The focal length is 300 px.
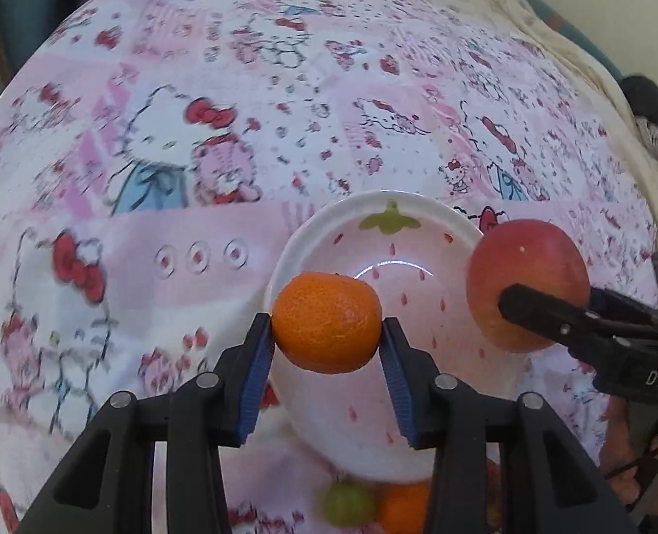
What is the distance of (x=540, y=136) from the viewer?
1.108 ft

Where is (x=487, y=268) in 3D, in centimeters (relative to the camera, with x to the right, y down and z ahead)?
(8.3, 0.2, 14.2)

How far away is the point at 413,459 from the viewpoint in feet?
0.505

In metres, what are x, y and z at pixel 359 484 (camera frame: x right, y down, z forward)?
(0.018, 0.127, 0.142)

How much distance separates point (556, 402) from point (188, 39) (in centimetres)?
50.9

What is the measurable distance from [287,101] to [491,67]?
412mm

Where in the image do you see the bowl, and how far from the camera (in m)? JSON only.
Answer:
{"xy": [387, 272], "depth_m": 0.216}

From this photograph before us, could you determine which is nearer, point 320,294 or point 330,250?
point 320,294

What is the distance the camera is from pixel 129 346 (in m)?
0.147

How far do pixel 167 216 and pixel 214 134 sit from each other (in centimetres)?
7.4

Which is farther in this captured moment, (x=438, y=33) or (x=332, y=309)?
(x=438, y=33)

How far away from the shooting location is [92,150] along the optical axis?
15.2 cm

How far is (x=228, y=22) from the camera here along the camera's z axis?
0.255 metres

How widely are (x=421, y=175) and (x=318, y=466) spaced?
23.0 cm

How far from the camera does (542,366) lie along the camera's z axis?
210mm

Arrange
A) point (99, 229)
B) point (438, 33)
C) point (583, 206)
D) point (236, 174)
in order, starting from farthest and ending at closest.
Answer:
point (438, 33) > point (583, 206) > point (236, 174) > point (99, 229)

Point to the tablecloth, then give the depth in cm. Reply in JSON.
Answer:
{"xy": [78, 237], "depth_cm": 13.4}

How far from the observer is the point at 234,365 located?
0.086m

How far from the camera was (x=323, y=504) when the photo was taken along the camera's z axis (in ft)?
0.451
